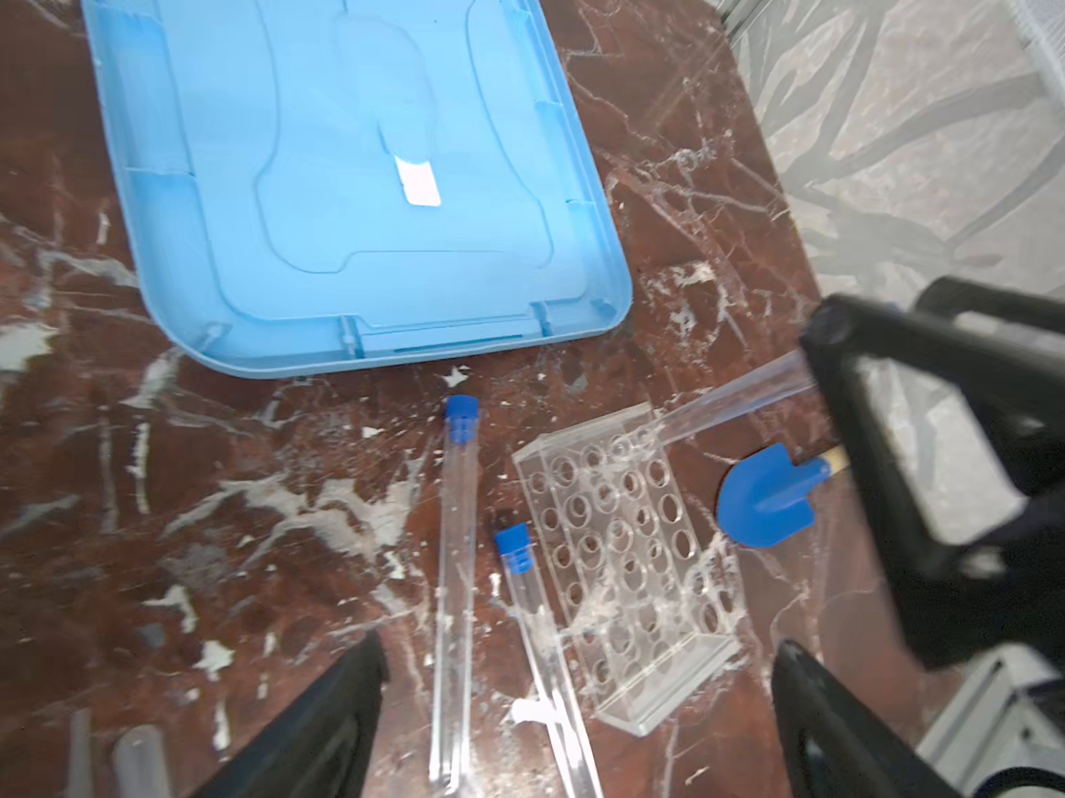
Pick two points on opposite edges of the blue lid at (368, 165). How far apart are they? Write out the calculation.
Actual size ≈ 25.8 cm
Edges: (120, 197), (585, 139)
Size in the image = √((585 − 120)² + (197 − 139)²) = 469 px
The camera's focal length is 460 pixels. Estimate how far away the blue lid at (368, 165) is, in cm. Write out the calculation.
Distance from the camera = focal length × actual size ÷ size in the image = 460 × 25.8 ÷ 469 = 25.3 cm
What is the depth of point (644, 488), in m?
0.287
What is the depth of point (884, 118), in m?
0.483
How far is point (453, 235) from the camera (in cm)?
26.1
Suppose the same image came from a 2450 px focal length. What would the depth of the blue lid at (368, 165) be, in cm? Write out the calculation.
Distance from the camera = focal length × actual size ÷ size in the image = 2450 × 25.8 ÷ 469 = 134.8 cm
